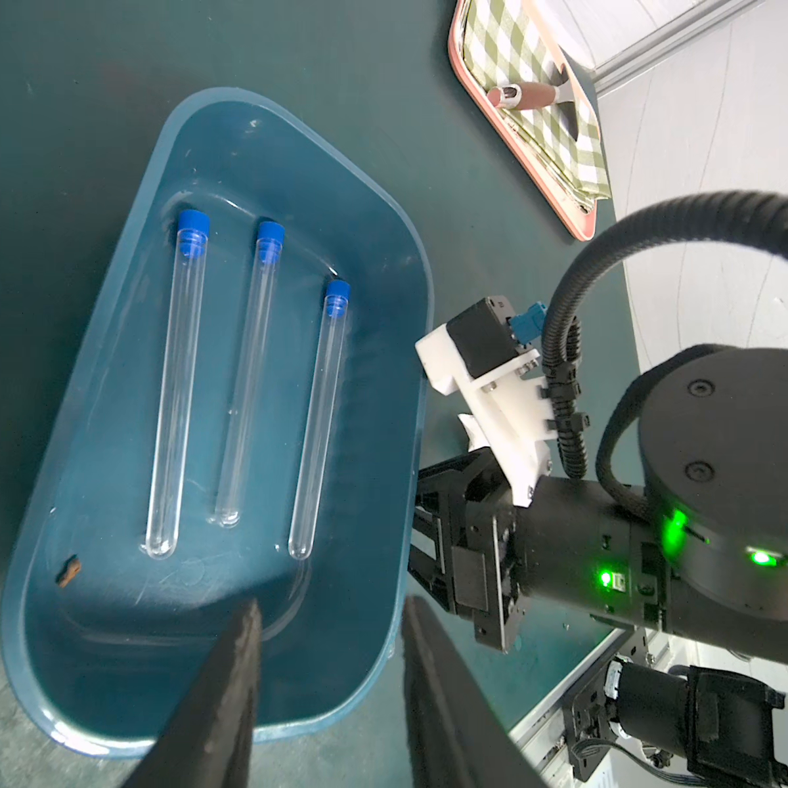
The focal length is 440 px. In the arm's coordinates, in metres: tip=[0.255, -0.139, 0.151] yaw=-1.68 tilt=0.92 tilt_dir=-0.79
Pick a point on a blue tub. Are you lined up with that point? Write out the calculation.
Blue tub: pixel (129, 613)
Going straight down, the gripper lands at: (140, 551)
Gap right in the image ≈ -0.002 m
Gap up in the image ≈ -0.024 m
Image right, in the arm's axes = (cos(yaw), sin(yaw)) = (cos(-1.68), sin(-1.68)) = (-0.109, -0.994)
Image up, in the arm's axes = (-sin(yaw), cos(yaw)) = (0.994, -0.109)
Move = gap right * image right + gap up * image up = -0.002 * (-0.109, -0.994) + (-0.024) * (0.994, -0.109) = (-0.024, 0.005) m
New position = tip + move = (0.255, -0.139) + (-0.024, 0.005) = (0.231, -0.134) m
Distance to move = sqrt((-0.024)^2 + 0.005^2) = 0.025 m
Lined up (within 0.02 m)? 0.025 >= 0.02, so no
